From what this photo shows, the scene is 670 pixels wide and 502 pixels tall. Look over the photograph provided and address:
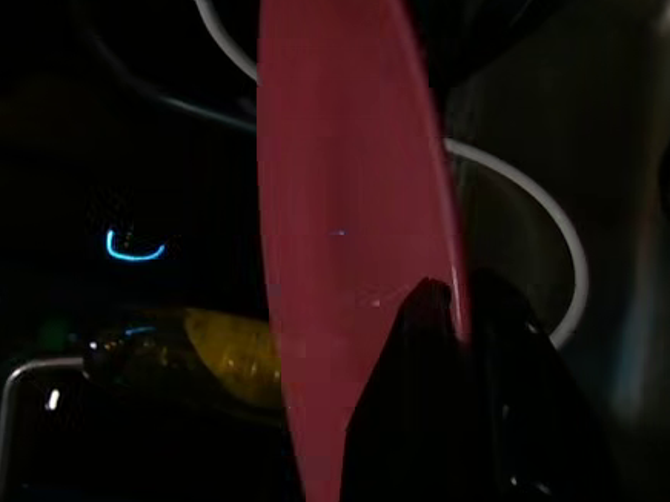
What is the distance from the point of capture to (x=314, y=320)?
0.742ft

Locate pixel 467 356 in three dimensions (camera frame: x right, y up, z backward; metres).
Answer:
(0.017, -0.013, -0.079)

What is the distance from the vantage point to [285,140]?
22.9cm

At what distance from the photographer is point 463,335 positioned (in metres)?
0.081

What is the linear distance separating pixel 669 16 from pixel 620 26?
0.046 metres

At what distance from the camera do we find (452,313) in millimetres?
84

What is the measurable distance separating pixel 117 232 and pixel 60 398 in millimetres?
145

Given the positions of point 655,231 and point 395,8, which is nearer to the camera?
point 395,8

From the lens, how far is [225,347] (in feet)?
1.753

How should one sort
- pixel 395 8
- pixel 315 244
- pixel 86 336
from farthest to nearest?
pixel 86 336
pixel 315 244
pixel 395 8

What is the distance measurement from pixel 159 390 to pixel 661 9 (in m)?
0.544

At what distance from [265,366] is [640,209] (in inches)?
13.69

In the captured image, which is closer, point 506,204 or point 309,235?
point 309,235

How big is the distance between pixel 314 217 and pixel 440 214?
134 mm

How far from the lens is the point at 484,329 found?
8.0 cm

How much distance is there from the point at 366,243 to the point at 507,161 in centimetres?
36.8

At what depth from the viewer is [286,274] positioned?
0.247 m

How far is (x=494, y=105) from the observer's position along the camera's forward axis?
0.514 meters

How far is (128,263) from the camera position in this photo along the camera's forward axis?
1.871ft

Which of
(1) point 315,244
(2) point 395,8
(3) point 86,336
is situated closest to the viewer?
(2) point 395,8

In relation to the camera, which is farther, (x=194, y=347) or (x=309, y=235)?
(x=194, y=347)

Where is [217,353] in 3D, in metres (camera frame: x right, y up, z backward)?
(-0.097, -0.085, -0.534)

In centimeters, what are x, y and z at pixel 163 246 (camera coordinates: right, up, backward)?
(-15.3, 0.5, -57.6)
